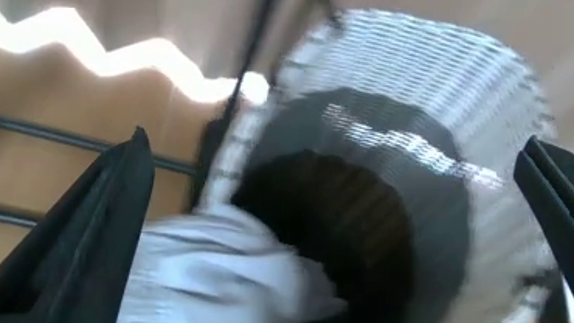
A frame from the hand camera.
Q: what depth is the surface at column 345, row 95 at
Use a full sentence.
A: Along the camera's viewing axis, the surface at column 345, row 95 is 69.1 centimetres out.
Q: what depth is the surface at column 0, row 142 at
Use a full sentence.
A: Along the camera's viewing axis, the surface at column 0, row 142 is 72.3 centimetres out.
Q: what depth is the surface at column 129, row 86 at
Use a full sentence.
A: Along the camera's viewing axis, the surface at column 129, row 86 is 86.7 centimetres out.
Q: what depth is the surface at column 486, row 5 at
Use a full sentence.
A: Along the camera's viewing axis, the surface at column 486, row 5 is 78.7 centimetres out.
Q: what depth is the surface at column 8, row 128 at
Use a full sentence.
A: Along the camera's viewing axis, the surface at column 8, row 128 is 73.9 centimetres out.
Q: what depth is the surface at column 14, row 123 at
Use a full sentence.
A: Along the camera's viewing axis, the surface at column 14, row 123 is 74.6 centimetres out.
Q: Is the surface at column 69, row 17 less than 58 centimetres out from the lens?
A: no
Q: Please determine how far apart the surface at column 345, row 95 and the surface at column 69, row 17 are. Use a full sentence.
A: The 3D distance between the surface at column 345, row 95 and the surface at column 69, row 17 comes to 48.2 centimetres.
